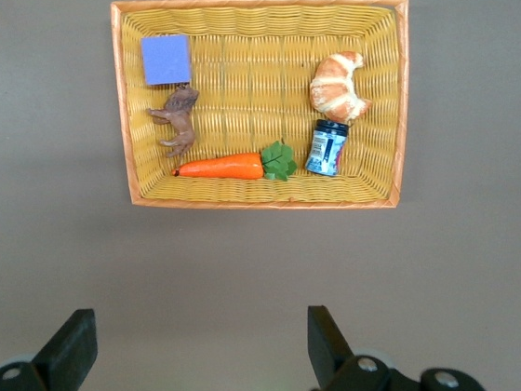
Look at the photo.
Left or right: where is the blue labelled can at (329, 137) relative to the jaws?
right

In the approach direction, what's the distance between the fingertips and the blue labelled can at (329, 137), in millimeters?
363

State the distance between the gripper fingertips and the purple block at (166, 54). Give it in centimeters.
39.5

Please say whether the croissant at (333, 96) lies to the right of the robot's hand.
Yes.

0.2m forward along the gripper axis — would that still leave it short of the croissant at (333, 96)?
Yes.

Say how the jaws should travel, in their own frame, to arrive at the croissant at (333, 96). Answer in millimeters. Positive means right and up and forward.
(163, 138, 356)

